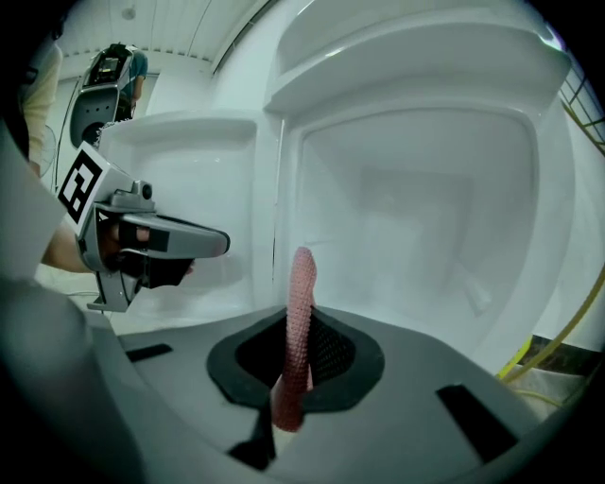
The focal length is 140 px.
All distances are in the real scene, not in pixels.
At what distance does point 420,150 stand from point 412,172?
0.048 meters

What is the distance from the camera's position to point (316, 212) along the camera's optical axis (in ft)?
0.688

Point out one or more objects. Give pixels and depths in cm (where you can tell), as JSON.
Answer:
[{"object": "pink textured cloth", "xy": [301, 283], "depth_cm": 9.2}, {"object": "white water dispenser cabinet", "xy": [416, 216]}]

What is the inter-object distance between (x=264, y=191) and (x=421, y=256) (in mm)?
271

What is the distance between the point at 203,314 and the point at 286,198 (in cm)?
25.9

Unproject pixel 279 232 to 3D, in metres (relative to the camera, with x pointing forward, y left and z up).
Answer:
(0.201, 0.033, 0.008)

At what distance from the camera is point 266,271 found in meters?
0.213

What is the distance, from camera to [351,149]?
195mm

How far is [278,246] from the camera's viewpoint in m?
0.208

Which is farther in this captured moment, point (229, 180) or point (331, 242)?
point (331, 242)

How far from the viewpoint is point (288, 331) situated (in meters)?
0.080

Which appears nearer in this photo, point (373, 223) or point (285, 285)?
point (285, 285)

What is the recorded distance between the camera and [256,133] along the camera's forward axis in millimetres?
156

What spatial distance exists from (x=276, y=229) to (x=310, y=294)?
0.127 meters

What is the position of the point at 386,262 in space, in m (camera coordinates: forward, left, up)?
(0.251, -0.163, -0.048)

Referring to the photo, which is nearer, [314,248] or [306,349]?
[306,349]

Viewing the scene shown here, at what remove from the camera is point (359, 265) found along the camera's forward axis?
29.4cm

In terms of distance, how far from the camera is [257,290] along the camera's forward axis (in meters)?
0.217
